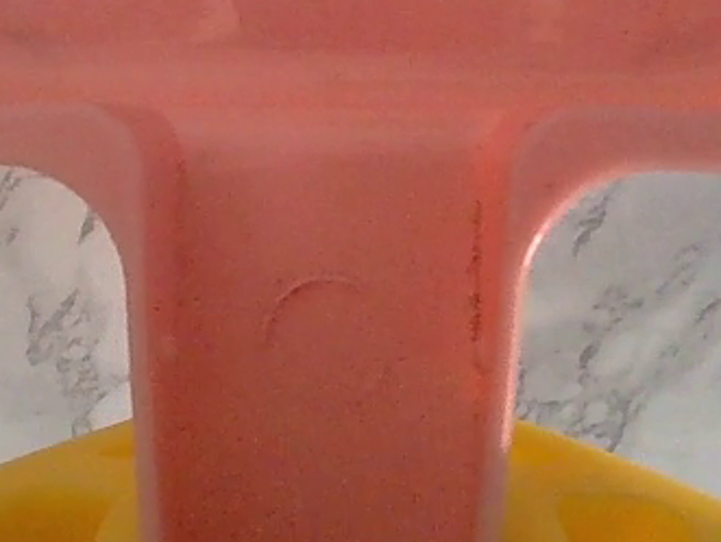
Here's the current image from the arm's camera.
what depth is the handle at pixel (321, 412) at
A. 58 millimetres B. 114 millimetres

A

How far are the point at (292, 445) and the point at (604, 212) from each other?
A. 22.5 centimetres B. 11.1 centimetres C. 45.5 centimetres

B

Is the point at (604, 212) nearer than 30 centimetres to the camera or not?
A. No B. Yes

B

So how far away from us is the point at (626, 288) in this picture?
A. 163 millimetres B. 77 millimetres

A

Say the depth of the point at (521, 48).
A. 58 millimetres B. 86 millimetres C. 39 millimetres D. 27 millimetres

B

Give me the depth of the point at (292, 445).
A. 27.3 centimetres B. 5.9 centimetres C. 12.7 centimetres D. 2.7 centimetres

B

